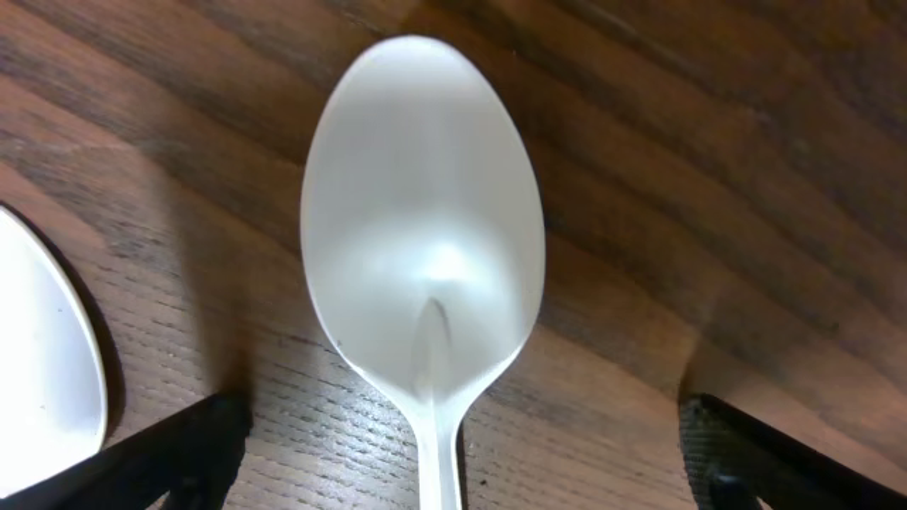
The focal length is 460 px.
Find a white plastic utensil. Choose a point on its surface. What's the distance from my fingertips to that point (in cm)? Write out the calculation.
Where the fingertips would meet: at (452, 419), depth ≈ 9.5 cm
White plastic utensil: at (423, 231), depth ≈ 7.3 cm
Ahead = object depth - fingertip depth = 7.3 - 9.5 = -2.2 cm
Right of the fingertips ≈ -0.4 cm
Down from the fingertips ≈ -3.8 cm
Distance = sqrt(ahead^2 + right^2 + down^2) = sqrt((-2.2)^2 + (-0.4)^2 + (-3.8)^2) = 4.4 cm
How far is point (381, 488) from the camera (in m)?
0.104
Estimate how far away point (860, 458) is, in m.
0.105
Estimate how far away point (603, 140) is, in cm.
7.6
